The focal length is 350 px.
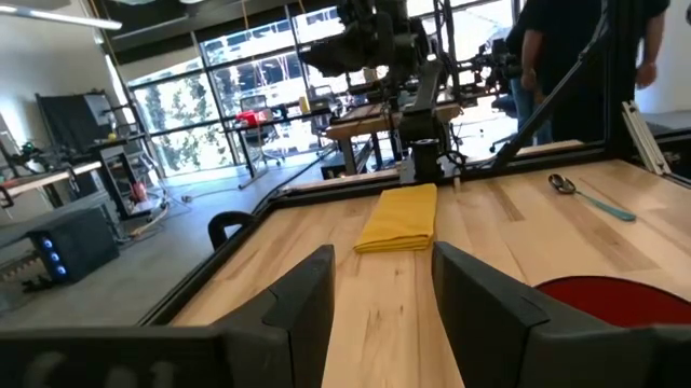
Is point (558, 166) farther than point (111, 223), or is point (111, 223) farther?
point (111, 223)

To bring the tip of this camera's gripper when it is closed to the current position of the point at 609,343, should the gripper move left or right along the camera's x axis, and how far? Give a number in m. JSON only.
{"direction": "right", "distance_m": 0.021}

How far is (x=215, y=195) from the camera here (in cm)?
451.7

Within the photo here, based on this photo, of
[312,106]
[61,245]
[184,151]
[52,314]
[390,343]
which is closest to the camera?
[390,343]

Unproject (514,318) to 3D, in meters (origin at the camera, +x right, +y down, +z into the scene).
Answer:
(0.029, 0.021, 0.062)

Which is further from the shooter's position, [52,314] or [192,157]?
[192,157]

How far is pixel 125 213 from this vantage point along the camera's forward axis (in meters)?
3.81

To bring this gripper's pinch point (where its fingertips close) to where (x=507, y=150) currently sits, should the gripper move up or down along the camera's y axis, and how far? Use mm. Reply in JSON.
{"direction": "up", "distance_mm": 115}

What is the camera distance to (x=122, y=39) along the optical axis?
181.57 inches

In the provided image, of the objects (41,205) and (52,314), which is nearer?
(52,314)

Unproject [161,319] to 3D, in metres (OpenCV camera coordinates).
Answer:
(-0.243, 0.157, 0.449)

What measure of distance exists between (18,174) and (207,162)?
85.02 inches

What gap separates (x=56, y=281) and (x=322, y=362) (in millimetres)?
3593

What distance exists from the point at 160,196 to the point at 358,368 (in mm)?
4834

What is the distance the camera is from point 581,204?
0.53 metres

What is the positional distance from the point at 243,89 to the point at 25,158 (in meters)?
2.47

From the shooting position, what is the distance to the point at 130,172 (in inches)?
154.02

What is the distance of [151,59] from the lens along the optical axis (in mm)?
4684

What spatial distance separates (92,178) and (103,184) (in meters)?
0.13

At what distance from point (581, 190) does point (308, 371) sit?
0.64m

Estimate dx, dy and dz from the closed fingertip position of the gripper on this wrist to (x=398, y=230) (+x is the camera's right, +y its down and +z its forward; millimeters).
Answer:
(67, 30, 431)

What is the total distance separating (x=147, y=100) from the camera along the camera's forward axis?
482.7 centimetres

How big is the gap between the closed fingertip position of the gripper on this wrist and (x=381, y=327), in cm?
28.2

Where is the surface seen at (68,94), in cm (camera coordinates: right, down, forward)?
(-321.8, -119.5, 396.9)

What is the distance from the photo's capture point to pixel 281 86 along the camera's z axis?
4722 millimetres

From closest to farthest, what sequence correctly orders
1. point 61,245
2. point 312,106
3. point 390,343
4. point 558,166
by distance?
1. point 390,343
2. point 558,166
3. point 61,245
4. point 312,106

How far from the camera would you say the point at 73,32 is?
4.20 meters
